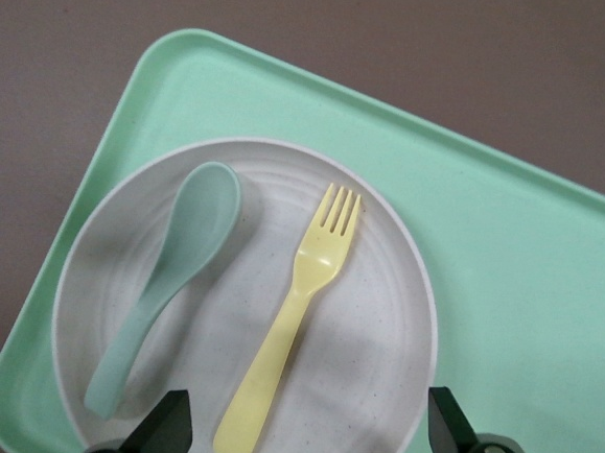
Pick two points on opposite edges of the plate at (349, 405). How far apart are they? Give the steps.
Actual size ≈ 19.6 cm
Opposite edges: (53, 318), (436, 318)
Size in pixels = 436 - 53 = 383 px
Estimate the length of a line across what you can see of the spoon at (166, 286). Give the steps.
Actual size ≈ 14.5 cm
Opposite edges: (101, 417), (227, 166)
Size in pixels = sqrt((227 - 101)^2 + (417 - 166)^2) = 281 px
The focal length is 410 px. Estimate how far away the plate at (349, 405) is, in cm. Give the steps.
Depth = focal length * actual size / size in pixels = 410 * 19.6 / 383 = 21.0 cm
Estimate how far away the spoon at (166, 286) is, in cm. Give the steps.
Depth = focal length * actual size / size in pixels = 410 * 14.5 / 281 = 21.2 cm
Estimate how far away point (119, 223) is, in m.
0.221
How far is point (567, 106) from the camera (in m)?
0.217
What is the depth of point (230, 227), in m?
0.213
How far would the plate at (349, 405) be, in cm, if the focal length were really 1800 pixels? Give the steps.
Depth = focal length * actual size / size in pixels = 1800 * 19.6 / 383 = 92.1 cm
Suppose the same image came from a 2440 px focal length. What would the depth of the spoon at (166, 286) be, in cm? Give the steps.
Depth = focal length * actual size / size in pixels = 2440 * 14.5 / 281 = 125.9 cm
